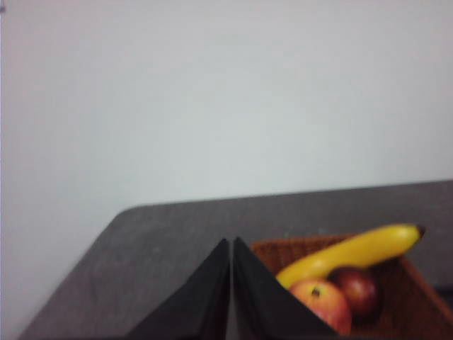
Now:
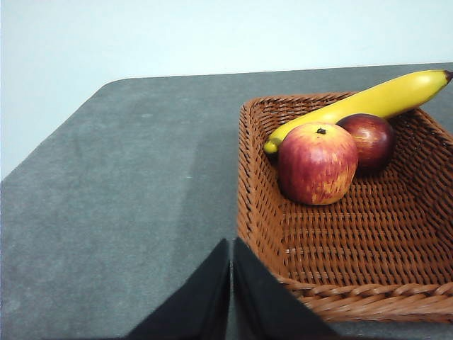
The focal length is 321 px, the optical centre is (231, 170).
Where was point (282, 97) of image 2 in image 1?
[279, 240]
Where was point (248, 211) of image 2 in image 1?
out of view
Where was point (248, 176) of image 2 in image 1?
out of view
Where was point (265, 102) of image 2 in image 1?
[265, 247]
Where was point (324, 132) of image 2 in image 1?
[318, 294]
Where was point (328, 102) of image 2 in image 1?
[320, 246]
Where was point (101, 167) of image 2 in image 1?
[115, 314]
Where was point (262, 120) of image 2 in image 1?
hidden
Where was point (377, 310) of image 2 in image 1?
out of view
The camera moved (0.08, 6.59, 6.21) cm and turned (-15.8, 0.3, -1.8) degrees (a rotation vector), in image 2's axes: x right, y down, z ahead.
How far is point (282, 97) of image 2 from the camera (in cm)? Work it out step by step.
Match in image 1: (279, 240)
Lens distortion: small
Corrected for the turn = (279, 240) rotated by (15.8, -0.3, 1.8) degrees = (275, 152)
Parallax in y = 152 - 97 = 55 px
Pixels from centre = 152 - 170 = -18 px
Depth = (focal length * move down - pixels from centre * move ahead) / parallax = (321 * 6.59 - (-18) * 6.21) / 55 = (2115.39 - (-111.78)) / 55 = 2227.17 / 55 = 40.5 cm
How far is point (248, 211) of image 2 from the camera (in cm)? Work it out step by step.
Match in image 1: out of view, so can't triangulate
Depth ≈ 22.5 cm
